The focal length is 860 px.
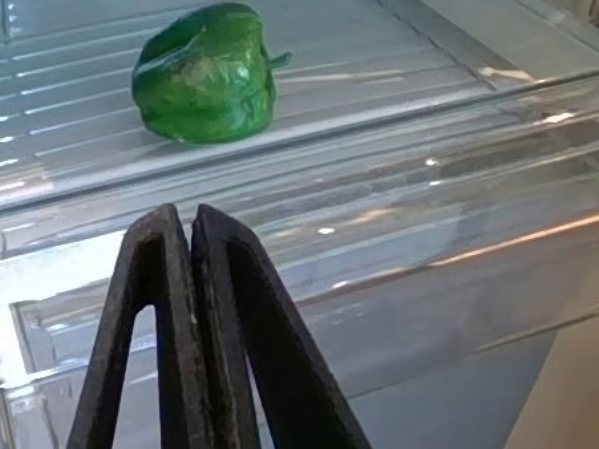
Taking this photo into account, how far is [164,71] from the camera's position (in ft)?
1.664

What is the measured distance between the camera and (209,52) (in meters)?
0.509

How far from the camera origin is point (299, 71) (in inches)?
25.63

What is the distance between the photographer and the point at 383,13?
0.734 m

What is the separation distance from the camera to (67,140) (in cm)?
54.3

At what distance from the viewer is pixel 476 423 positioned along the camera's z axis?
0.874m

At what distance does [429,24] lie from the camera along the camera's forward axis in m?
0.709

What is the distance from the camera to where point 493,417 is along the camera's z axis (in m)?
0.887

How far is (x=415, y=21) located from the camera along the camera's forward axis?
2.349 ft
